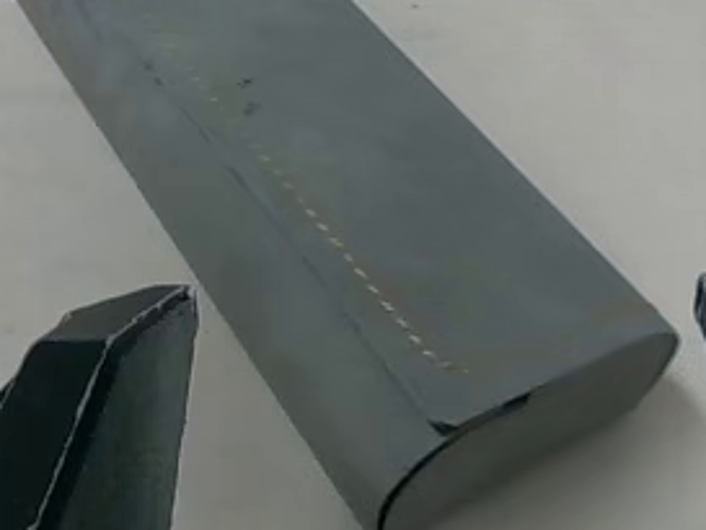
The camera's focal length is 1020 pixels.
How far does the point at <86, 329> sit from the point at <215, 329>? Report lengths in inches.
around 3.6 in
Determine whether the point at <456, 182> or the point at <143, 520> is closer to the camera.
the point at <143, 520>
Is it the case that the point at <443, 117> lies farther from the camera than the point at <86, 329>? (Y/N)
Y
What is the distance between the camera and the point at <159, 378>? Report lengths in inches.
around 3.6 in
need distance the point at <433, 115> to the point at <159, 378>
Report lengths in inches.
around 4.0 in
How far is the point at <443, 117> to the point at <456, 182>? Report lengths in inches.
around 0.7 in
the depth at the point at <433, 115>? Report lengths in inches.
around 7.1 in
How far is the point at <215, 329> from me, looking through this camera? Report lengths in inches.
around 6.9 in
